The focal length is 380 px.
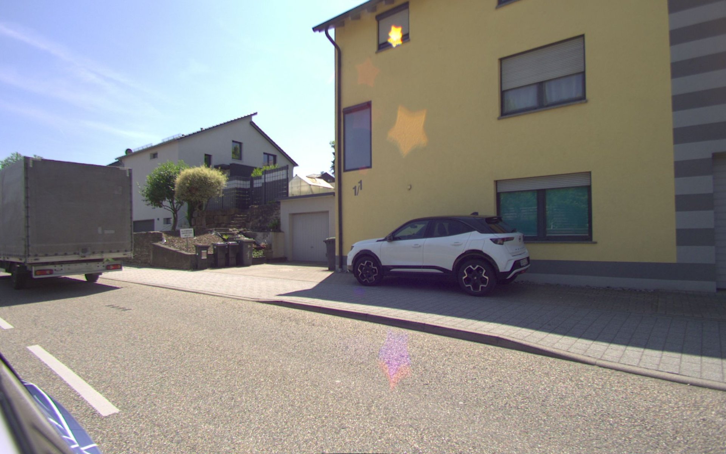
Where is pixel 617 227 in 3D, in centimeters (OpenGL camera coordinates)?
(520, -3, -755)

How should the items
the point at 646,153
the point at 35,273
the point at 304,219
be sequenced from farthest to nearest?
the point at 304,219
the point at 35,273
the point at 646,153

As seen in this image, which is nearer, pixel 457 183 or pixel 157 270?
pixel 457 183

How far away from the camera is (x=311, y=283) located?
9.48 metres

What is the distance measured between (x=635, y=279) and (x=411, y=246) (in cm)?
435

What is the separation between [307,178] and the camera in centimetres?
2157

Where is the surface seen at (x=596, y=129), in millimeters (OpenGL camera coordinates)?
(4953, 1943, -7810)

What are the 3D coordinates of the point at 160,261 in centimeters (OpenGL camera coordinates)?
(-770, -136, -1475)

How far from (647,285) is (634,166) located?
2252 mm

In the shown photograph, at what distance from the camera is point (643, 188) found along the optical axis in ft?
23.9

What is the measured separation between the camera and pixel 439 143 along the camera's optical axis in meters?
9.99

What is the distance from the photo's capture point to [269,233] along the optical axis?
17378 mm

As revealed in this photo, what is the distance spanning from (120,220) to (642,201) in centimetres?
1188

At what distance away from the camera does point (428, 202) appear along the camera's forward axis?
1011 cm

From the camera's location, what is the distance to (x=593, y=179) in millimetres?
7829

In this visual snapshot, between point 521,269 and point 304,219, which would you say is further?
point 304,219

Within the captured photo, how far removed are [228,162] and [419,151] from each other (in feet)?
73.9

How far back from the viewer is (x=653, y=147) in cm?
722

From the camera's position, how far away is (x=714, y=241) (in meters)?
6.69

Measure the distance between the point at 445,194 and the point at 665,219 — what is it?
14.7ft

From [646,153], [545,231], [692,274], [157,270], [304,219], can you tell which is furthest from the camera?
[304,219]

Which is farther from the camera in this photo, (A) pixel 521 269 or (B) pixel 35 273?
(B) pixel 35 273

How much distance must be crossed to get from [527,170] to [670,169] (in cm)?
253
